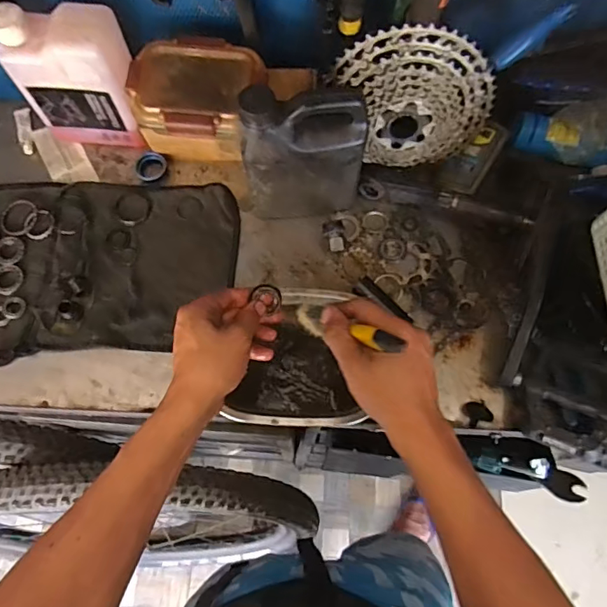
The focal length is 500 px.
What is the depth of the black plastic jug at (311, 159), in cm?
55.3
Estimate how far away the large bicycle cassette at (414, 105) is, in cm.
56.0
